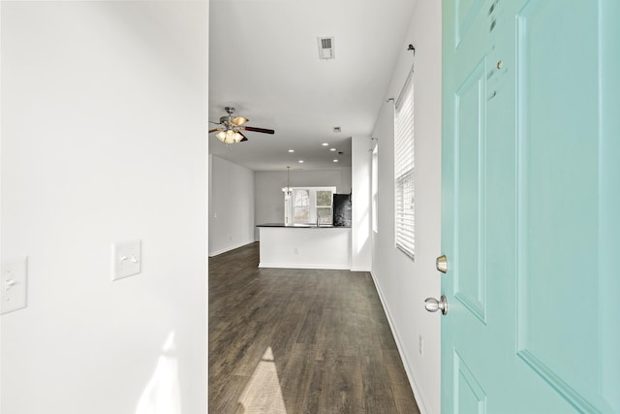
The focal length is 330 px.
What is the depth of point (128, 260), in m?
1.058
